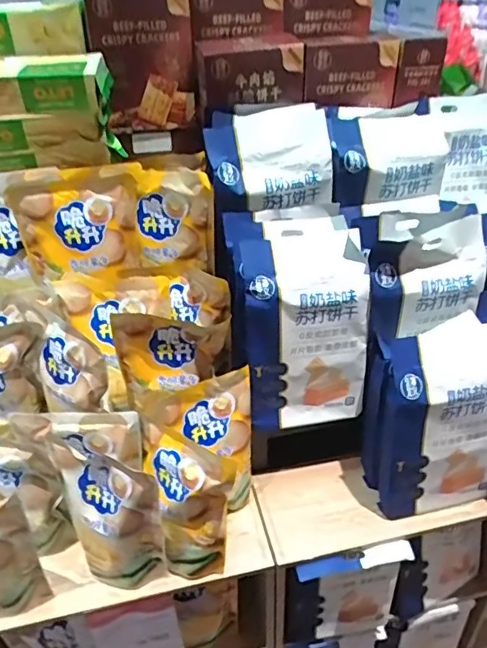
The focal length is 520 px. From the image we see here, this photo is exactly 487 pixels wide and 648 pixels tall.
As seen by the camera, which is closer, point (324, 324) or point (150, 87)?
point (324, 324)

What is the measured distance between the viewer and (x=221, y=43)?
1.021 meters

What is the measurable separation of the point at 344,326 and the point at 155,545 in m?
0.469

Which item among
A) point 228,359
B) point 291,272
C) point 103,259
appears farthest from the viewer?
point 228,359

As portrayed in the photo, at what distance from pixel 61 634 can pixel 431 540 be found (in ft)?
2.299

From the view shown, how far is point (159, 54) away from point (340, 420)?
0.781 metres

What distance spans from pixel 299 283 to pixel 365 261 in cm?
11.7

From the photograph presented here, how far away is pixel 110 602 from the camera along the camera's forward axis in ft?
2.740

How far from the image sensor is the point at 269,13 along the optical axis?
110.1 centimetres

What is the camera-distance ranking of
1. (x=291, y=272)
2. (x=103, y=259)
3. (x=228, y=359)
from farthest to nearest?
(x=228, y=359)
(x=103, y=259)
(x=291, y=272)

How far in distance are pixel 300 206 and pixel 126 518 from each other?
58.8cm

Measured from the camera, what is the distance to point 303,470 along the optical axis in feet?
3.432

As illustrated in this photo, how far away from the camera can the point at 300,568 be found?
34.81 inches

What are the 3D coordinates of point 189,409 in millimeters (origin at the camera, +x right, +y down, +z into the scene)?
(-90, 143, 868)

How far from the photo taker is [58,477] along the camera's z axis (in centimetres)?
83.6

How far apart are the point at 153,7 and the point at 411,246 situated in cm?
69.2

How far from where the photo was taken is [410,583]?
41.65 inches

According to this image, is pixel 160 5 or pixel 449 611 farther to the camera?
pixel 449 611

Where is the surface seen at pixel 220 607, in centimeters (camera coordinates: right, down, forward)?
(-4.4, 54.8, 100.6)

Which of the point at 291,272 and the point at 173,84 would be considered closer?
the point at 291,272

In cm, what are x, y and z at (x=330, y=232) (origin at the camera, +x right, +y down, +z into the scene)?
(14.9, -15.8, 89.9)

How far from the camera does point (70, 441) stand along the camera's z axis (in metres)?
0.825

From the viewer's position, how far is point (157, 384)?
0.887 m
